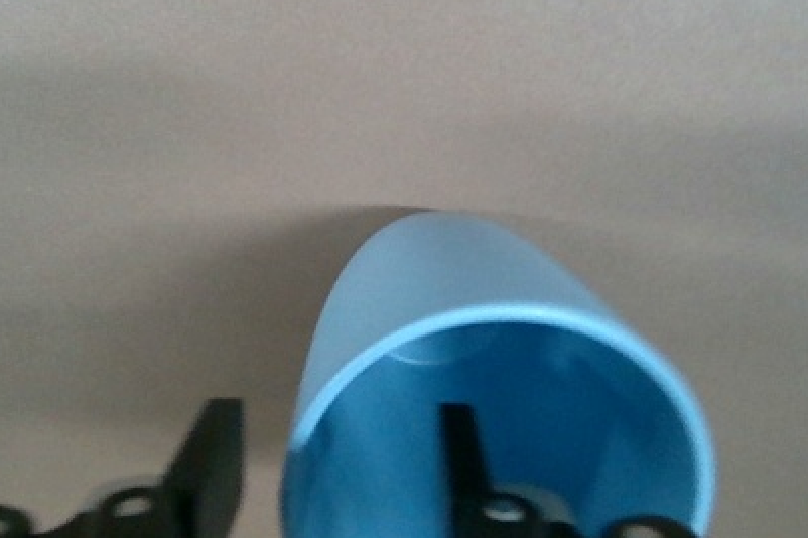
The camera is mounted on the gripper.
- How far away is the blue cup from the hand's fingertips (mm)? Roughly is fine. Tell me briefly.
- Something like 51 mm.
